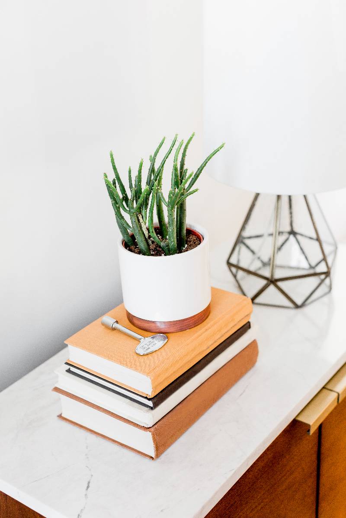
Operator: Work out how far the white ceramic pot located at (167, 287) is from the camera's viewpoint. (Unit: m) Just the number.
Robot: 1.002
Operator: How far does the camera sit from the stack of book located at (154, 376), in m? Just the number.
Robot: 0.945
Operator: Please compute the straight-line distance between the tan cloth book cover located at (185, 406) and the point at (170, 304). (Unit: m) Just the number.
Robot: 0.133
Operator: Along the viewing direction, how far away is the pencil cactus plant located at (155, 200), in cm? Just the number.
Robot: 107.6
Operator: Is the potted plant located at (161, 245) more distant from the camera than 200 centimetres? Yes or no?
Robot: No
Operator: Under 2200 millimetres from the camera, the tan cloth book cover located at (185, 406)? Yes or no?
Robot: Yes
